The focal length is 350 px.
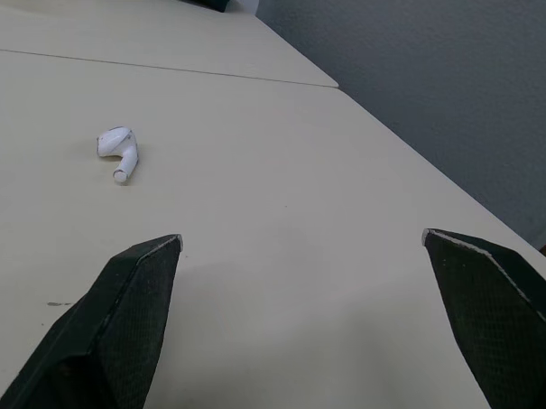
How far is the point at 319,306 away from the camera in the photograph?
5.48 inches

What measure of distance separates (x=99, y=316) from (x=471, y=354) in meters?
0.079

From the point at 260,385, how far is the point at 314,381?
19 millimetres

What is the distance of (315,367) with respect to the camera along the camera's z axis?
0.387 feet

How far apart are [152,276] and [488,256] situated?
74mm

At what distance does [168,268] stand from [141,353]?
0.025 metres

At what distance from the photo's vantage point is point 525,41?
353mm

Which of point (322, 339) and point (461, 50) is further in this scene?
point (461, 50)

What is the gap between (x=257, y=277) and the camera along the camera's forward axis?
0.465ft

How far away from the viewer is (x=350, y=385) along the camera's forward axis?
0.375ft

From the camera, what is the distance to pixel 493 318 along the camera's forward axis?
70mm

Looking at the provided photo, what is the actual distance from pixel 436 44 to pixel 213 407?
1.507 feet

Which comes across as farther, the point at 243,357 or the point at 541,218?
the point at 541,218

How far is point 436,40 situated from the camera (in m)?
0.417

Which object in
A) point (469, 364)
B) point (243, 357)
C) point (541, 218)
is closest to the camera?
point (469, 364)

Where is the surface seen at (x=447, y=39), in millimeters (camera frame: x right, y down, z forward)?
(204, -194, 407)

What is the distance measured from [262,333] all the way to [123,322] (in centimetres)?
6.6

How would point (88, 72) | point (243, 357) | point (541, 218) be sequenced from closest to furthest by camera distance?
point (243, 357) < point (88, 72) < point (541, 218)

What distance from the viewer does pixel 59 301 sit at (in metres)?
0.110

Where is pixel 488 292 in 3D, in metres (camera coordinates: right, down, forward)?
(0.045, 0.018, 0.072)

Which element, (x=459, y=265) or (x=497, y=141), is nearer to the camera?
(x=459, y=265)

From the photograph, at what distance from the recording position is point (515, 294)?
64mm

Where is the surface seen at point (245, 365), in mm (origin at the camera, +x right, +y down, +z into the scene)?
(-9, 51, 110)
